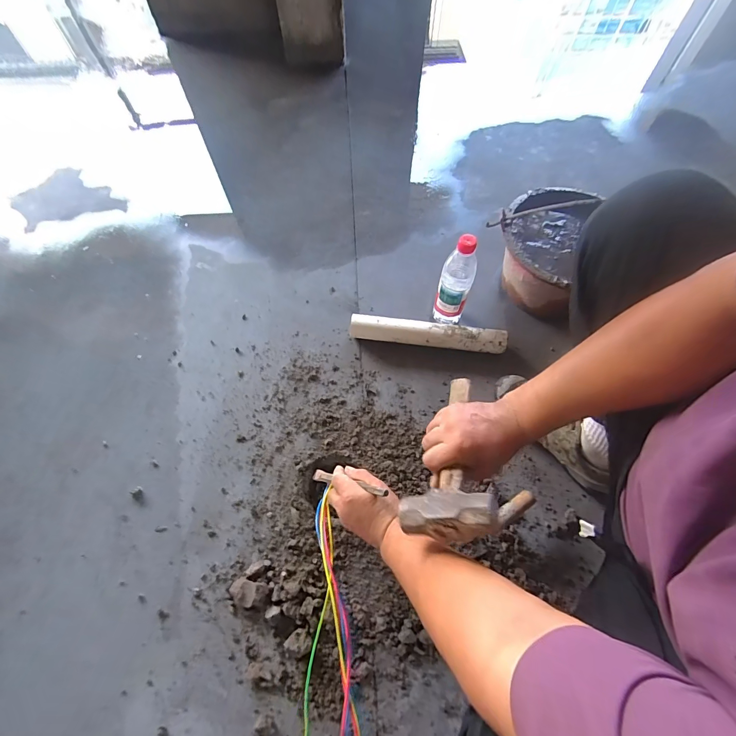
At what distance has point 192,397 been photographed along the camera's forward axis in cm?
73.3

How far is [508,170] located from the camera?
1.06 m

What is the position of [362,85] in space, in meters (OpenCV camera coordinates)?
(-0.020, -0.967, 1.216)

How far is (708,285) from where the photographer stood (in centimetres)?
29.1

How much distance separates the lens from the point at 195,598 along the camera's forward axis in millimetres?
579

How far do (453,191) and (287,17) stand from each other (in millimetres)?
871

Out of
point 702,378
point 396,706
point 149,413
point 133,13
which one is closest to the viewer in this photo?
point 702,378

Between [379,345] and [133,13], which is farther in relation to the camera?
[133,13]

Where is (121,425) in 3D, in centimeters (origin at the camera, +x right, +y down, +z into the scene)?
(-49.1, 11.4, 70.8)

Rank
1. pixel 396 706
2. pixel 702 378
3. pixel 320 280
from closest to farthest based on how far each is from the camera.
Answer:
pixel 702 378 < pixel 396 706 < pixel 320 280

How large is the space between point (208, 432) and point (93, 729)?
1.450ft

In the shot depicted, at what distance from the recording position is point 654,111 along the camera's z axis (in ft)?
3.71

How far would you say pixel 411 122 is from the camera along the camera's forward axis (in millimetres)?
1124

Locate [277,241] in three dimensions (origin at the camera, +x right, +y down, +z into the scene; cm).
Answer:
(-24.1, -33.6, 94.4)

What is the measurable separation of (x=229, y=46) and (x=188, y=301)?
1.12 metres

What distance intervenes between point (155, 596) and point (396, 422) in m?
0.50

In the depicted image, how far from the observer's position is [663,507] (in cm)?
26.0

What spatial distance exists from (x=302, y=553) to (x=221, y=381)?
14.90 inches

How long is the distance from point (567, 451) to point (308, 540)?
0.47 metres

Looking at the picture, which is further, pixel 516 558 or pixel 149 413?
pixel 149 413

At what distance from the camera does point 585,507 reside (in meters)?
0.63

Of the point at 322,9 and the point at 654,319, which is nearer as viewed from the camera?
the point at 654,319

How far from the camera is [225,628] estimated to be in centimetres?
56.2
